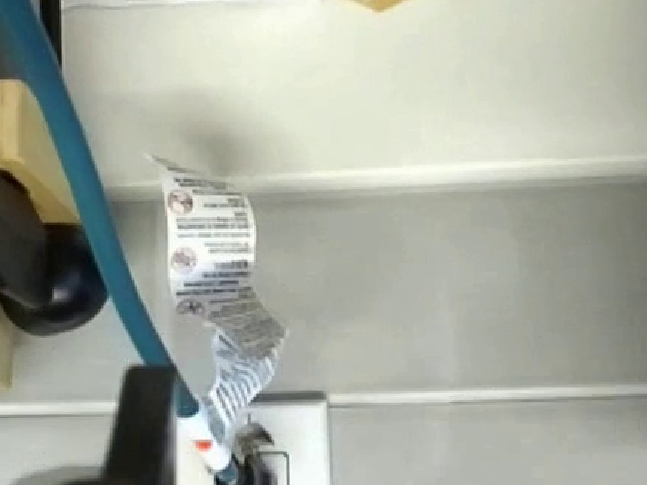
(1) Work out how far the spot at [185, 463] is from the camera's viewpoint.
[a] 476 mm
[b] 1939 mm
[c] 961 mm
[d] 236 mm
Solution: a
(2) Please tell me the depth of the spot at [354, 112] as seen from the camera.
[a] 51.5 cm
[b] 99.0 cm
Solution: a
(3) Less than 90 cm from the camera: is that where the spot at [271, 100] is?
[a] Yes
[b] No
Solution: a
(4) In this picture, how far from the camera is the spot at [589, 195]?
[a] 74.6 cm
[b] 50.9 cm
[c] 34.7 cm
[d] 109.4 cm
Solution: b
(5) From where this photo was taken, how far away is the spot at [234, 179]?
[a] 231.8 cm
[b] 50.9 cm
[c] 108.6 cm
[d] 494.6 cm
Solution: b
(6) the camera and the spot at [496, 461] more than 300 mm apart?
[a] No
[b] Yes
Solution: b
